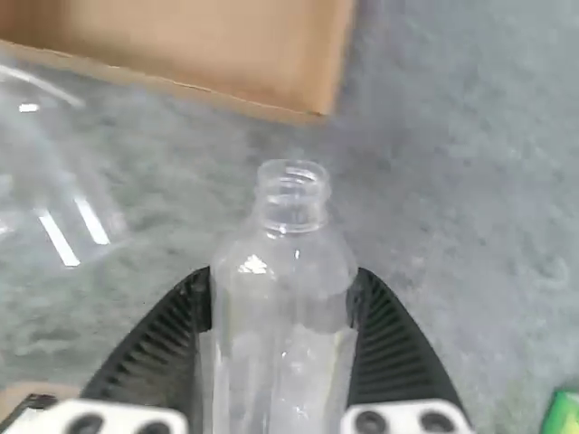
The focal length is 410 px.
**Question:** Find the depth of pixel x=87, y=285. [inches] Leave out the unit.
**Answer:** 9.1

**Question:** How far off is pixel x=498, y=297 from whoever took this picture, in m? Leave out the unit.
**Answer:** 0.283

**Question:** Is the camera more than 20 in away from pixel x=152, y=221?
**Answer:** no

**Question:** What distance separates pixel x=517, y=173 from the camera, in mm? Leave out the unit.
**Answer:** 272

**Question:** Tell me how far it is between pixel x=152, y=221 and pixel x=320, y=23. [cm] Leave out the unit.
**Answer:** 14.8

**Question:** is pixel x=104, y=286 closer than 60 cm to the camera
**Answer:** yes

